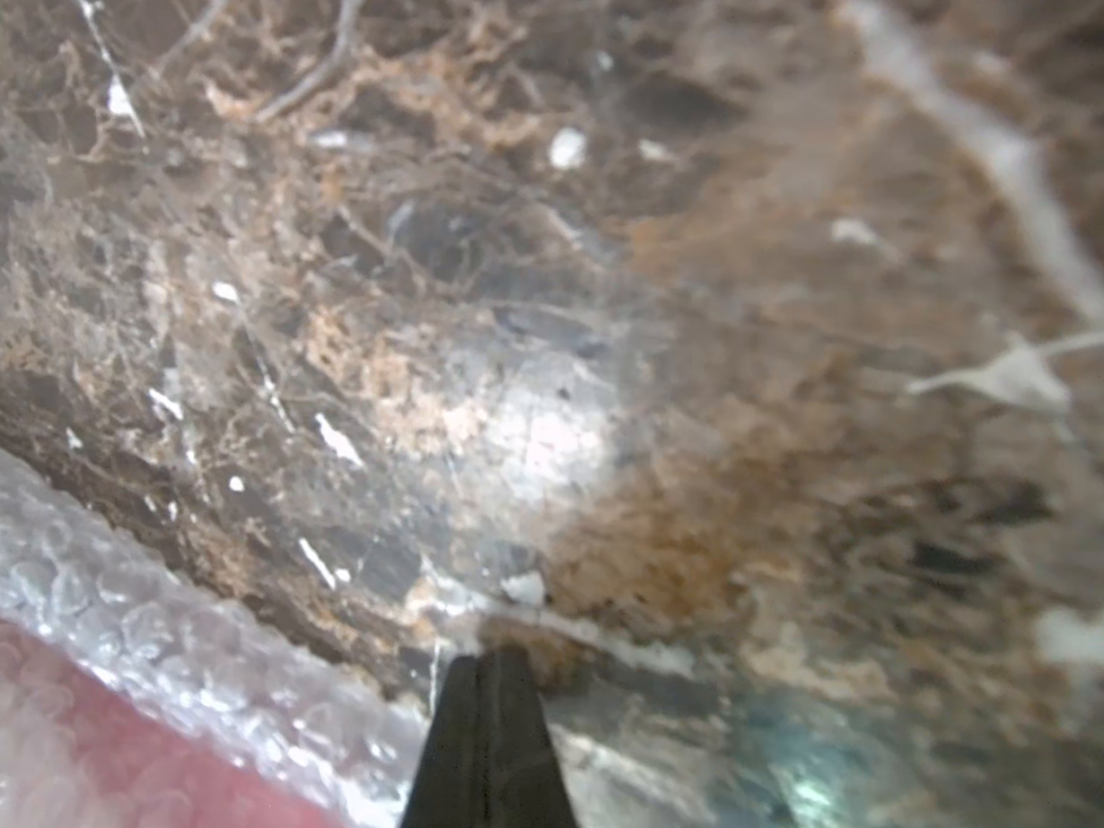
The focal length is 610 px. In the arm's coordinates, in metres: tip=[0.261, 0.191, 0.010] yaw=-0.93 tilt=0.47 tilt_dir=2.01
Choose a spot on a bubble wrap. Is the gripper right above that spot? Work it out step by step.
Bubble wrap: at (33, 558)
Where the gripper would land: (499, 671)
Error right in the image ≈ -0.117 m
Error up in the image ≈ -0.016 m, ignoring height (the point only appears above the landing spot because of the viewpoint)
Image right, in the arm's axes = (cos(yaw), sin(yaw)) = (cos(-0.93), sin(-0.93)) = (0.598, -0.802)
Image up, in the arm's axes = (-sin(yaw), cos(yaw)) = (0.802, 0.598)
Move = error right × image right + error up × image up = -0.117 × (0.598, -0.802) + (-0.016) × (0.802, 0.598) = (-0.083, 0.084) m
Goal = tip + move = (0.261, 0.191) + (-0.083, 0.084) = (0.178, 0.275) m
Length of the move = √((-0.083)² + 0.084²) = 0.118 m
Lined up (within 0.02 m)? 0.118 ≥ 0.02, so no
